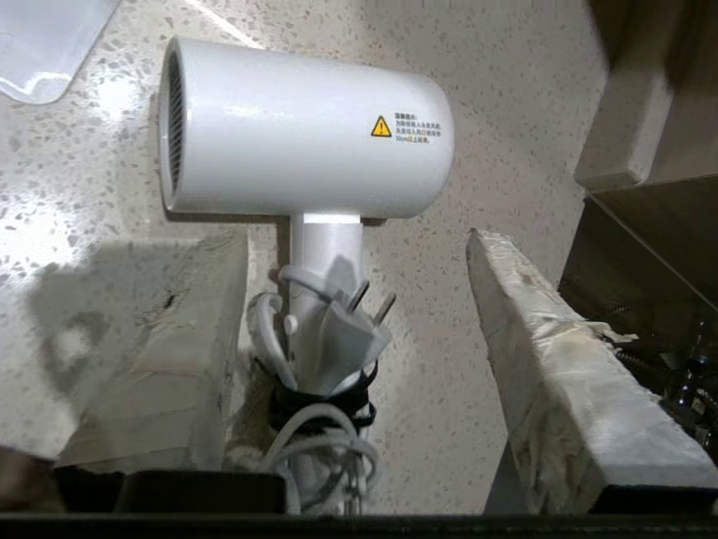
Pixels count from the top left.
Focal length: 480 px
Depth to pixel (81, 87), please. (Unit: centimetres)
19.5 centimetres
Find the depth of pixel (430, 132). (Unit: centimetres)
22.3 centimetres
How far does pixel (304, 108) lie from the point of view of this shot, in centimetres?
19.1 centimetres
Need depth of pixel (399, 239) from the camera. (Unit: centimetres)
29.4 centimetres
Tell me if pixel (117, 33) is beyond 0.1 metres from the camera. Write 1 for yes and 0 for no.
1
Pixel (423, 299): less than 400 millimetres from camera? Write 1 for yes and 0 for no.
1
